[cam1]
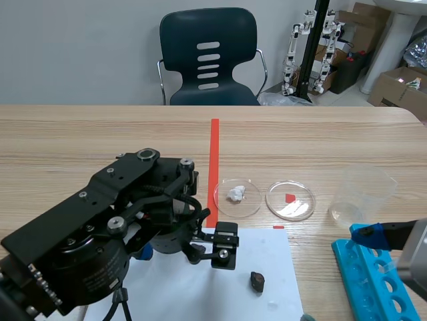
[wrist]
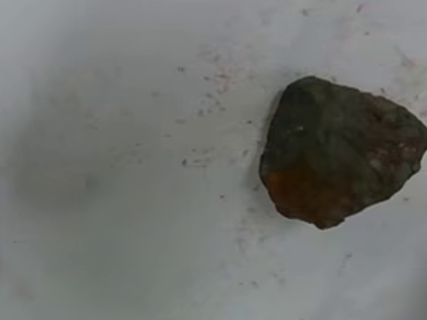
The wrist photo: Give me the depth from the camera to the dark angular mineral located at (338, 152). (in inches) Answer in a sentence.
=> It's 4.0 in away.
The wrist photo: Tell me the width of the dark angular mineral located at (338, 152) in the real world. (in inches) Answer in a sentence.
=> It's about 1.0 in across.
